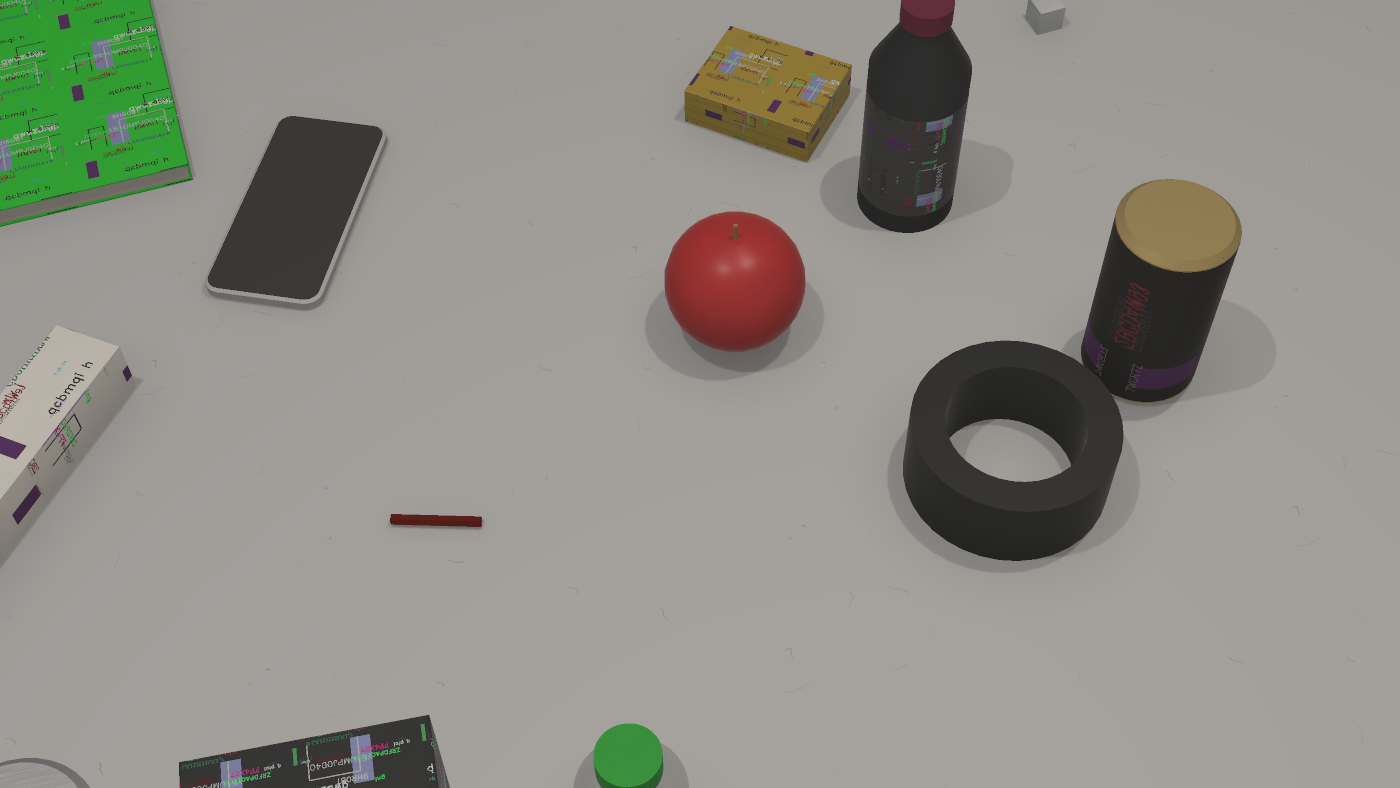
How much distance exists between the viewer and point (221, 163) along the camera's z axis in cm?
113.7

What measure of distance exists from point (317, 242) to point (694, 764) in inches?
16.28

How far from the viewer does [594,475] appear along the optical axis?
987 millimetres

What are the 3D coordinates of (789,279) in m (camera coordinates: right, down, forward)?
(0.050, -0.064, 0.996)

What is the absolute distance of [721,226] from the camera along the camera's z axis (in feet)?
3.280

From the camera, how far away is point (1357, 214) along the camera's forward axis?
1.101m

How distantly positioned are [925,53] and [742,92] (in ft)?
0.553

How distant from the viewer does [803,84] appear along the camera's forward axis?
1135 mm

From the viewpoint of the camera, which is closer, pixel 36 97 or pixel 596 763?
pixel 596 763

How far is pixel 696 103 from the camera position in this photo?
113.7cm

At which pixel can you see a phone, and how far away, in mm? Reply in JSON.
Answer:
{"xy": [297, 213], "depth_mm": 1098}

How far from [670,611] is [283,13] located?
0.547 metres

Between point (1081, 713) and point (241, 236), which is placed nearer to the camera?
point (1081, 713)

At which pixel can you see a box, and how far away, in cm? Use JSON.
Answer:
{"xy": [768, 93], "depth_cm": 113.0}

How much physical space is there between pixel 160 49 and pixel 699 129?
366mm

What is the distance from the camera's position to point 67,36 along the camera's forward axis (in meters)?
1.190

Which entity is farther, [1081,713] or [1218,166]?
[1218,166]

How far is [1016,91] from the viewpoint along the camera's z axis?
3.838ft

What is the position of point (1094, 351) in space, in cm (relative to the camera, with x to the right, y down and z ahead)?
(22.4, -2.4, 100.5)
